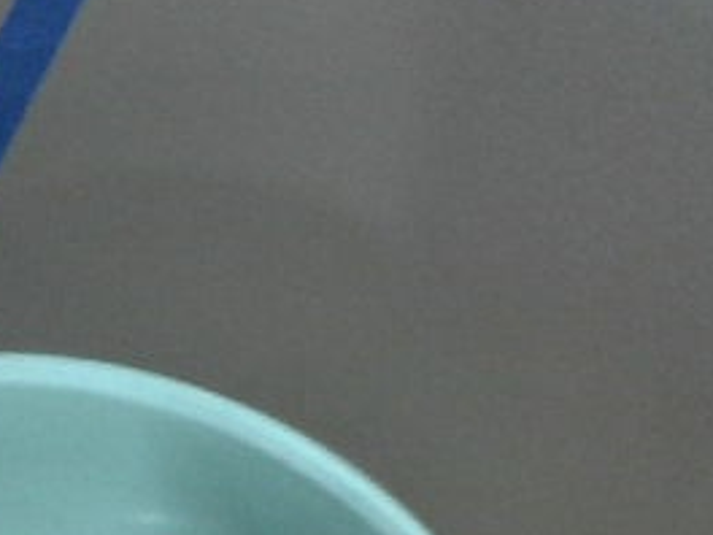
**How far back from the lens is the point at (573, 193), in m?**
It's about 0.193 metres away.

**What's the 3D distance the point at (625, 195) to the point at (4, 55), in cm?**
Around 10.2 centimetres.

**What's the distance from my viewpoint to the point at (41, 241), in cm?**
Close to 20.5 centimetres.

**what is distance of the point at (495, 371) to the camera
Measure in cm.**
That's 19.5 centimetres.

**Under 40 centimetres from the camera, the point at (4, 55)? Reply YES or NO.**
YES

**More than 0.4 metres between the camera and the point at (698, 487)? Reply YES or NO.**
NO

